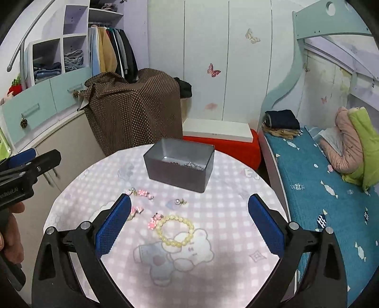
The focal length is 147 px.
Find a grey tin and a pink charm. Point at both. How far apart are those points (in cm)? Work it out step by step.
Grey tin: pixel (180, 166), depth ~ 28.7 cm
Pink charm: pixel (154, 221), depth ~ 25.1 cm
Offset across the image ~ 11.5 cm
Depth offset = 28.7 - 25.1 = 3.6 cm
Distance = sqrt(offset across the image**2 + depth offset**2) = sqrt(11.5**2 + 3.6**2) = 12.1 cm
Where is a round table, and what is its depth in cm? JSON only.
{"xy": [237, 185], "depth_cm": 32.8}
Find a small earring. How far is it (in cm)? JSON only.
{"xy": [180, 202], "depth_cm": 29.4}
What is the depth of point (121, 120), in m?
0.756
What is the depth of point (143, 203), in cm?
29.1
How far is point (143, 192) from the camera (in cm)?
30.7
